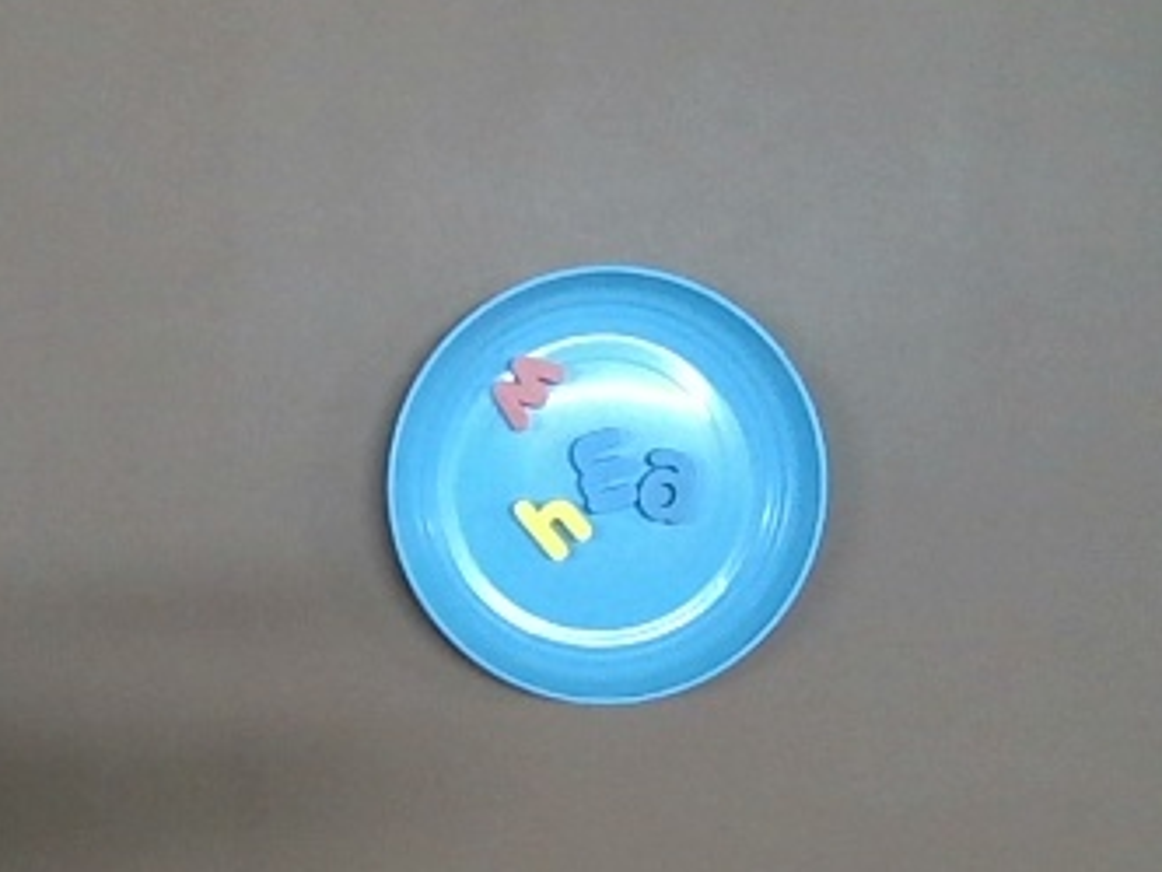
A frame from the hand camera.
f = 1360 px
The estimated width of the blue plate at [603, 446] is 19.6 cm.
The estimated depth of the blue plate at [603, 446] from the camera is 62.7 cm.
